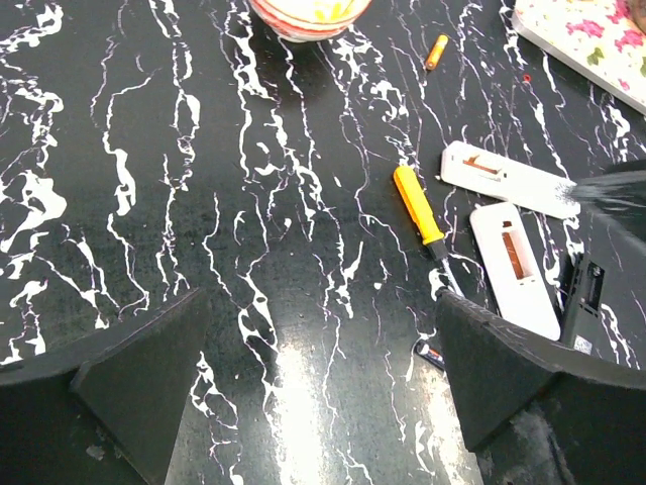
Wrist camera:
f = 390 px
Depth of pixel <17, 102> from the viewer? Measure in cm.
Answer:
28.3
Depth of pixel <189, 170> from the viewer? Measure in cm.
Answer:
30.6
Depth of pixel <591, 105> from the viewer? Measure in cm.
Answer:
46.9
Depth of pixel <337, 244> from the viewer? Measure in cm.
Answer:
32.7
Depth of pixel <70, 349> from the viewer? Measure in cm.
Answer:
8.6
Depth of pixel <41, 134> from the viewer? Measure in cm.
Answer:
28.2
